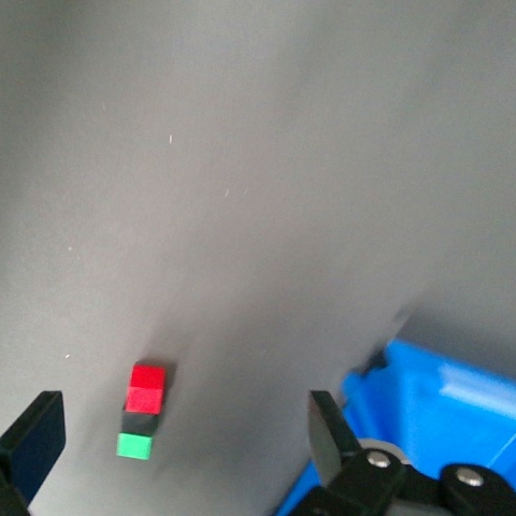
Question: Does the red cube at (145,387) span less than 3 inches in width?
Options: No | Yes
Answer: Yes

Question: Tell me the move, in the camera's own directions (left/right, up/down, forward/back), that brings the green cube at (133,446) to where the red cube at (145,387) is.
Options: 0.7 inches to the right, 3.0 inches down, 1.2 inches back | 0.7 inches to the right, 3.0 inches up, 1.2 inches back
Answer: 0.7 inches to the right, 3.0 inches up, 1.2 inches back

